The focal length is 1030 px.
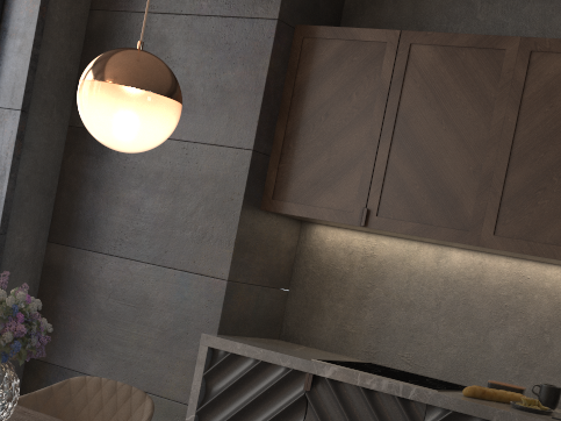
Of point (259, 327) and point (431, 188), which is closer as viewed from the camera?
point (431, 188)

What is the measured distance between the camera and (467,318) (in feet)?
14.8

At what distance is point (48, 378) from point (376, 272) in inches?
70.1

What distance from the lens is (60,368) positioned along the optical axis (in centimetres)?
522

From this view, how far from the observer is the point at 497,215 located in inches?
163

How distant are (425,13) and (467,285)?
1.30 meters

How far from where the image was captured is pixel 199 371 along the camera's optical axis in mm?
4575

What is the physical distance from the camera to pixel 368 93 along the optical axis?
4.59m

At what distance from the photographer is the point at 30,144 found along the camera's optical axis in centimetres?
525

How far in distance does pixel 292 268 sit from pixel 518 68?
1.55 meters

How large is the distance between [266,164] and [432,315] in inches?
40.9

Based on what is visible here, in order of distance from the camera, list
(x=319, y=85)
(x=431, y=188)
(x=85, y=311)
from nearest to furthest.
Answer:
(x=431, y=188) → (x=319, y=85) → (x=85, y=311)

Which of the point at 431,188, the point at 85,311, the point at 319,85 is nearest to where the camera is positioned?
the point at 431,188

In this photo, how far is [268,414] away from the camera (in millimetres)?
4362

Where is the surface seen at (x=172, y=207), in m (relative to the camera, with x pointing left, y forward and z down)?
(0.51, 4.95, -0.01)

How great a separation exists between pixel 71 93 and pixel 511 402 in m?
2.82

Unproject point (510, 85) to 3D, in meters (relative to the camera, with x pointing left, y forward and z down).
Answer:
(-0.94, 4.19, -0.51)

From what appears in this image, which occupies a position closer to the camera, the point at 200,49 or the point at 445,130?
the point at 445,130

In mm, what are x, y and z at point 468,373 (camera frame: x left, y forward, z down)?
(-835, 4468, 722)

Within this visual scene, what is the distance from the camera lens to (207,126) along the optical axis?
4.90 meters

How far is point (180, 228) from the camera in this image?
4903mm

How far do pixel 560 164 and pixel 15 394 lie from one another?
2.35 meters

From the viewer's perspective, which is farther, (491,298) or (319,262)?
(319,262)
